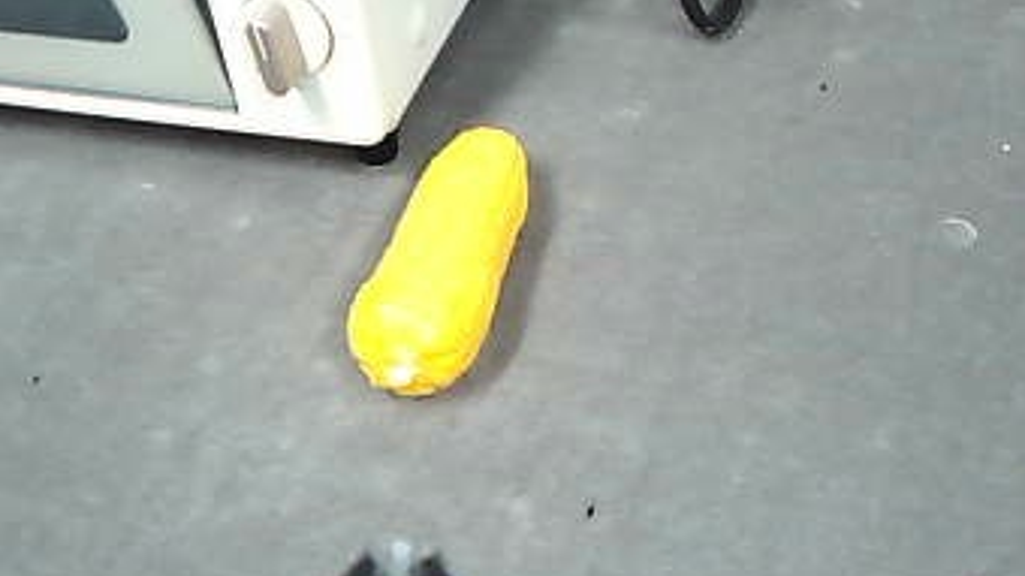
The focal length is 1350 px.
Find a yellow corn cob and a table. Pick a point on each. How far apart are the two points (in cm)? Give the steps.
Yellow corn cob: pixel (444, 257), depth ≈ 46.6 cm
Table: pixel (987, 514), depth ≈ 40.6 cm
Difference across the image ≈ 17.8 cm
Depth difference = 46.6 - 40.6 = 6.0 cm
Distance = √(difference across the image² + depth difference²) = √(17.8² + 6.0²) = 18.8 cm
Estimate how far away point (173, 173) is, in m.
0.58
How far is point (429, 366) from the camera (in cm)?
45.1
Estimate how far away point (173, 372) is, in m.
0.50
